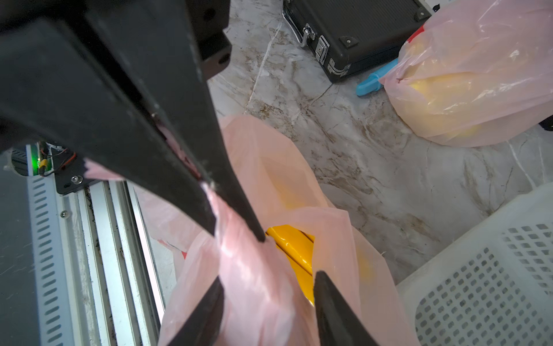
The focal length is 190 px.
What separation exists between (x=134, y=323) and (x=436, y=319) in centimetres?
40.7

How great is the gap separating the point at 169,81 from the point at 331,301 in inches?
3.43

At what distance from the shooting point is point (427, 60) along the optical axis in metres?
0.27

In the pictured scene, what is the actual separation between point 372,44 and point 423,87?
0.11 m

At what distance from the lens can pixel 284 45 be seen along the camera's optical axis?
405 millimetres

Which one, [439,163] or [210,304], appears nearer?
[210,304]

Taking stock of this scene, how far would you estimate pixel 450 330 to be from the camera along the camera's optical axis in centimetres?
25.8

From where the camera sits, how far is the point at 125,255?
0.28 meters

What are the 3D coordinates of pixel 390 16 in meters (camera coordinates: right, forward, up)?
(0.214, 0.348, 0.260)

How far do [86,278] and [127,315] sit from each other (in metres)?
0.08

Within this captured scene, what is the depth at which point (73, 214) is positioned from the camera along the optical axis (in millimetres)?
297

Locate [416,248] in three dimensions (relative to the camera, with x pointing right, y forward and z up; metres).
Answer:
(0.218, 0.291, -0.108)

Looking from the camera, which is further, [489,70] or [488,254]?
[488,254]

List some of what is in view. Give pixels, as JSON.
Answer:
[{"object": "banana", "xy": [293, 248]}]

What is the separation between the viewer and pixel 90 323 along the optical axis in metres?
0.26

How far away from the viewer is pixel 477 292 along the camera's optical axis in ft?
0.89

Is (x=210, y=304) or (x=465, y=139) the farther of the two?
(x=465, y=139)

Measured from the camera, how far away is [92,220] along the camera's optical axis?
0.991ft
